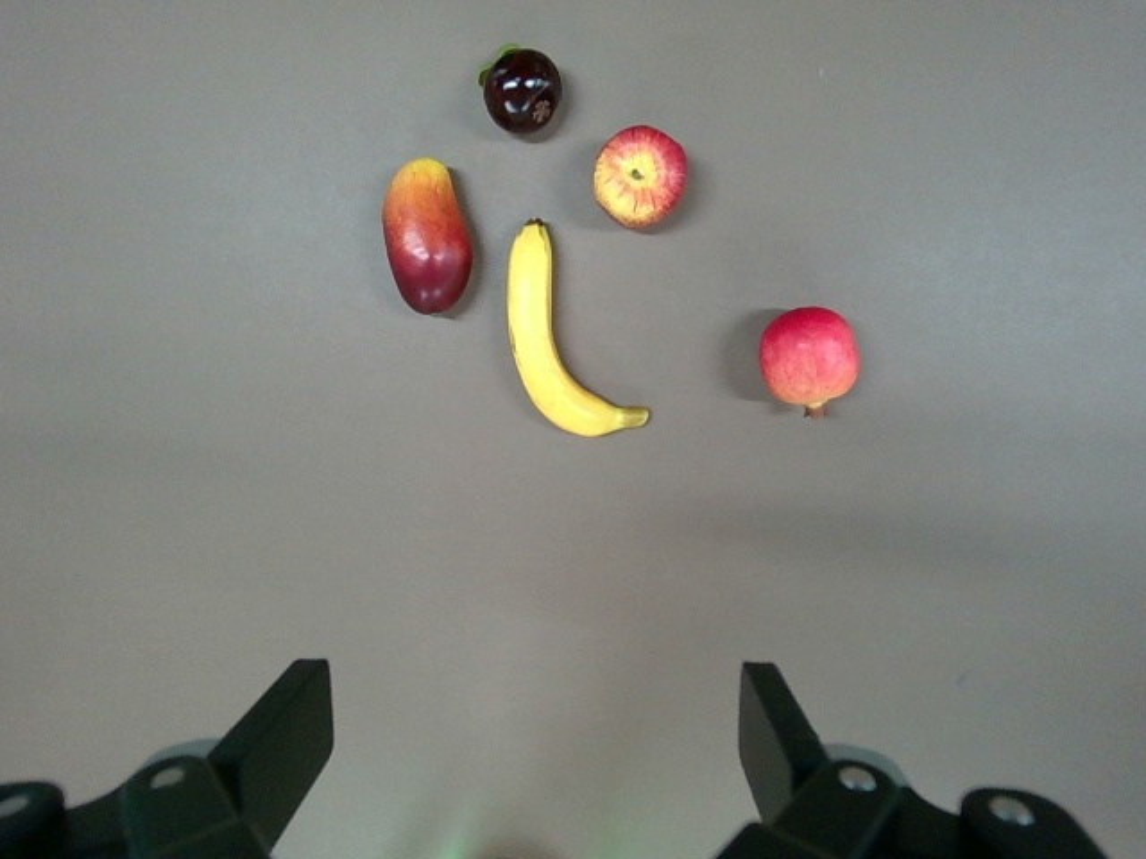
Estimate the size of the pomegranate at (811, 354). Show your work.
Real span ≈ 7.5 cm
Endpoints: (773, 393), (845, 321)
Span in pixels = √((845 − 773)² + (393 − 321)²) = 102 px
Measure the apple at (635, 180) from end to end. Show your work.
Real span ≈ 7.0 cm
Endpoints: (606, 210), (674, 141)
Span in pixels = √((674 − 606)² + (210 − 141)²) = 97 px
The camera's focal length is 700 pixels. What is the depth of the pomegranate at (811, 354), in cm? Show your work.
Distance from the camera = focal length × real span / span in pixels = 700 × 7.5 / 102 = 51.5 cm
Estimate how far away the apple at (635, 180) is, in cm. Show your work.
Distance from the camera = focal length × real span / span in pixels = 700 × 7.0 / 97 = 50.5 cm
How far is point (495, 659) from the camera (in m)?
0.66
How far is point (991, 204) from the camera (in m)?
0.55
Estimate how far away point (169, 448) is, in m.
0.65
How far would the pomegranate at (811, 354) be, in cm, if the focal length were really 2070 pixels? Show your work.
Distance from the camera = focal length × real span / span in pixels = 2070 × 7.5 / 102 = 152.2 cm
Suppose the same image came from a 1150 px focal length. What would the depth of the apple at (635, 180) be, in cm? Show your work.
Distance from the camera = focal length × real span / span in pixels = 1150 × 7.0 / 97 = 83.0 cm
